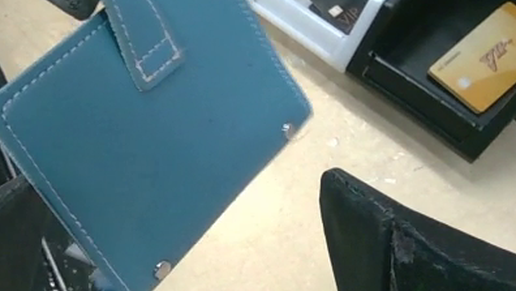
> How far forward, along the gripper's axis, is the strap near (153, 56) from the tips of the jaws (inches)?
The axial distance from the jaws to the strap near (153, 56) is 1.2 in.
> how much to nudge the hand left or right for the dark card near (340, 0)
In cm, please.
The left-right offset of the dark card near (340, 0) with respect to the end effector is 14.6 cm right.
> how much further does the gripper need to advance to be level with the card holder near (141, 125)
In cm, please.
Counting only the direction the gripper points, the card holder near (141, 125) is ahead of the jaw tips by 1.4 cm.
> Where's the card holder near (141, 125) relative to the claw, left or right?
Measured against the claw, the card holder near (141, 125) lies left.
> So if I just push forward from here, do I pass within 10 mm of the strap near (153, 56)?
Nope
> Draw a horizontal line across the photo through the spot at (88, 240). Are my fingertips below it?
Nope.
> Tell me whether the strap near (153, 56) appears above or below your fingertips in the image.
In the image, the strap near (153, 56) is above the fingertips.
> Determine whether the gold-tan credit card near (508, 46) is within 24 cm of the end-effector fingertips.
Nope
